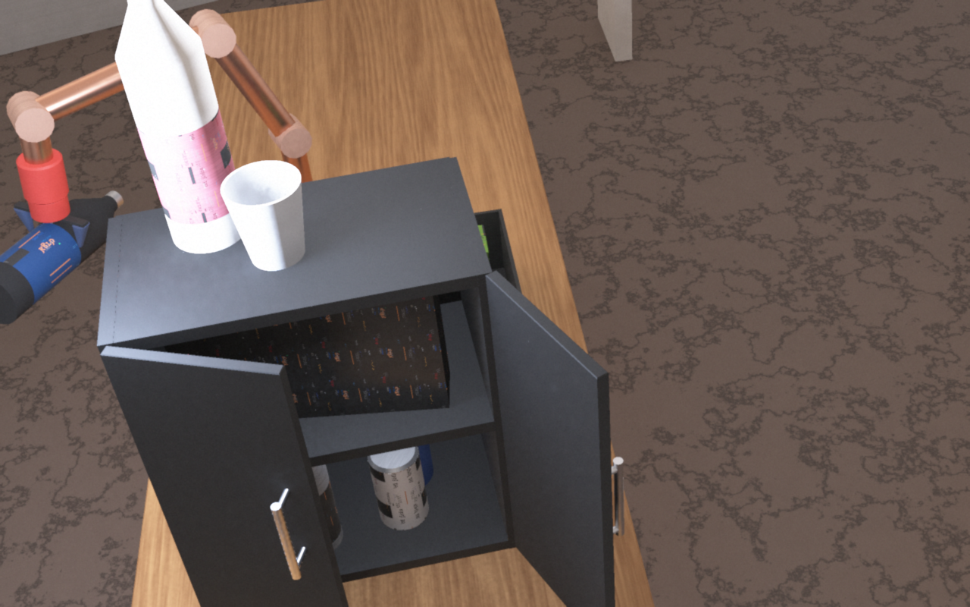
how far past the can @ 399,488 is the bottle @ 51,255, depth-wise
A: 0.21 m
B: 0.13 m
C: 0.08 m
D: 0.32 m
D
Report the depth value at the cup @ 270,222.
A: 3.61 m
B: 1.81 m
C: 2.55 m
D: 1.28 m
D
Compare pixel 478,247 with pixel 43,98: which one is closer to the camera?
A: pixel 478,247
B: pixel 43,98
A
What distance separates pixel 849,213 from the camera?
A: 0.66 m
B: 3.14 m
C: 1.44 m
D: 0.30 m
B
Along the viewing direction, how far away is pixel 384,211?
A: 1.40 m
B: 0.79 m
A
